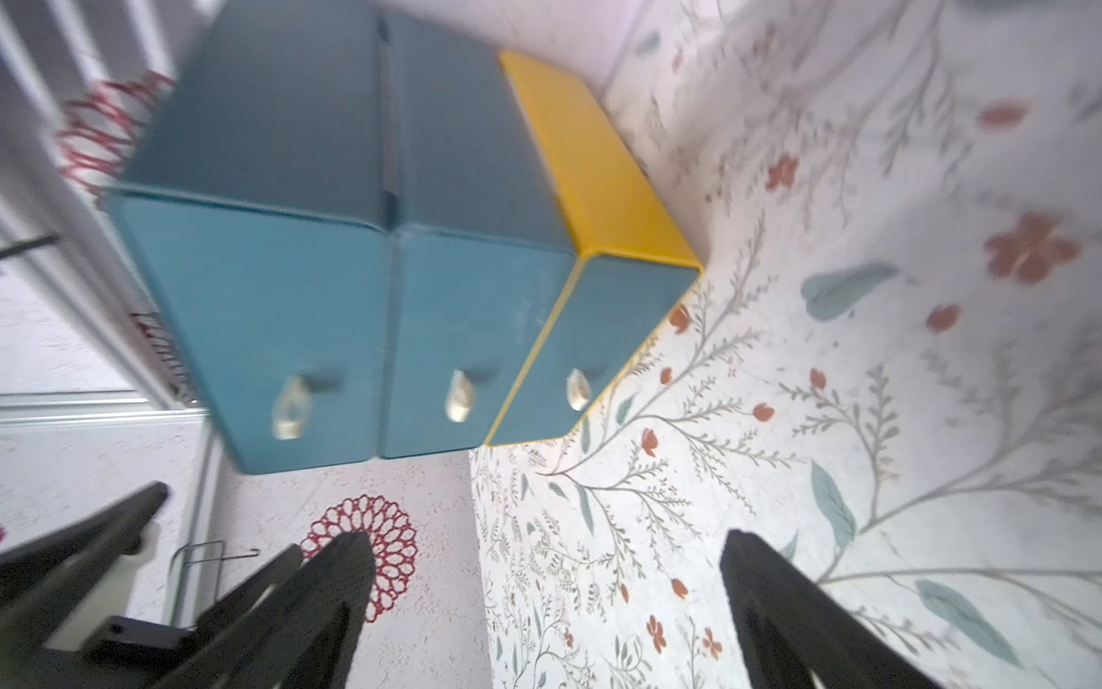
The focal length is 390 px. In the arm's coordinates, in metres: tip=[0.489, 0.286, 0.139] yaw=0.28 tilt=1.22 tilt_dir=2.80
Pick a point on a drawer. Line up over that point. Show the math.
Drawer: pixel (267, 286)
Going straight down, the gripper lands at: (842, 501)
Offset right in the image ≈ -0.055 m
Offset up in the image ≈ 0.068 m
Image right, in the arm's axes = (cos(yaw), sin(yaw)) = (cos(0.28), sin(0.28)) = (0.961, 0.276)
Image up, in the arm's axes = (-sin(yaw), cos(yaw)) = (-0.276, 0.961)
Move = offset right * image right + offset up * image up = -0.055 * (0.961, 0.276) + 0.068 * (-0.276, 0.961) = (-0.072, 0.050) m
New position = tip + move = (0.489, 0.286) + (-0.072, 0.050) = (0.417, 0.336) m
Length of the move = sqrt((-0.072)^2 + 0.050^2) = 0.088 m
Lined up already (within 0.02 m)? 0.088 >= 0.02, so no
